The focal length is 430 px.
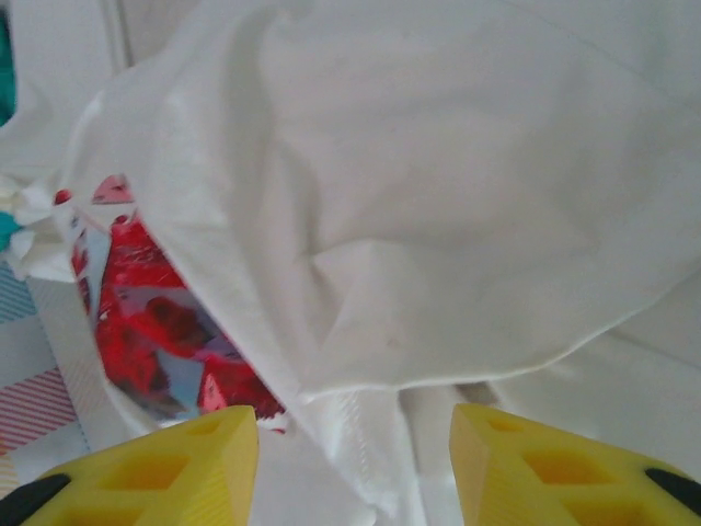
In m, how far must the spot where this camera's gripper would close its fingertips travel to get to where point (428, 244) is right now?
0.083

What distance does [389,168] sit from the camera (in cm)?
16.2

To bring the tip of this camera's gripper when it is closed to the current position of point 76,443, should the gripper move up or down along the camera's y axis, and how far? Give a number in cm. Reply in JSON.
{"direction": "down", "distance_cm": 23.8}

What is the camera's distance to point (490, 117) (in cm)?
13.4

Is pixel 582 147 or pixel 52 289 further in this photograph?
pixel 52 289

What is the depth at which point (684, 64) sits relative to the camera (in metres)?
0.102

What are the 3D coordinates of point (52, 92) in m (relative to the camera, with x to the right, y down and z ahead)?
(-0.241, -0.141, 0.349)

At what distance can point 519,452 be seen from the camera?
6.9 cm

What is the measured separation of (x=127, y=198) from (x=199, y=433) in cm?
19.7

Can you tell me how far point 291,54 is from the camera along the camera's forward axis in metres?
0.178

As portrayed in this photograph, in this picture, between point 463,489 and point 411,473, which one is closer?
point 463,489

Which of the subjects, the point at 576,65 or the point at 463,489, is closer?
the point at 463,489

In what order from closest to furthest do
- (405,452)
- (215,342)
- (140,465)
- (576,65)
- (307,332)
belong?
1. (140,465)
2. (576,65)
3. (405,452)
4. (307,332)
5. (215,342)

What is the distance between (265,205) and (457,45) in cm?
10.4

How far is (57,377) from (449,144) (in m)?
0.723

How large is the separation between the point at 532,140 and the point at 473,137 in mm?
19

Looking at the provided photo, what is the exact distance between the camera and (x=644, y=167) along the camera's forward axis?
0.112 m

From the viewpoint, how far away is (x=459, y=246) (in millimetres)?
151

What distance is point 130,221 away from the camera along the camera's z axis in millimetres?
231

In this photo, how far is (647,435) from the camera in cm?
12.8

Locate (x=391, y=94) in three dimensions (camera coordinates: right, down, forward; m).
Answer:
(0.016, -0.061, 0.153)

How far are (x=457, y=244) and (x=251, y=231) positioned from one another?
9.1cm

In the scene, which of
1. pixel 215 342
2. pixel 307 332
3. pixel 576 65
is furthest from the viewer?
pixel 215 342

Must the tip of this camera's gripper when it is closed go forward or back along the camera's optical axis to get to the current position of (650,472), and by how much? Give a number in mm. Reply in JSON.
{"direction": "back", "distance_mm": 31}

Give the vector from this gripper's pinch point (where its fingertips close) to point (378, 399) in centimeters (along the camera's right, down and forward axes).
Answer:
(1.1, 1.6, 6.9)

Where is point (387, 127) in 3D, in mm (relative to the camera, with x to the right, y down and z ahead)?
(15, -50, 158)
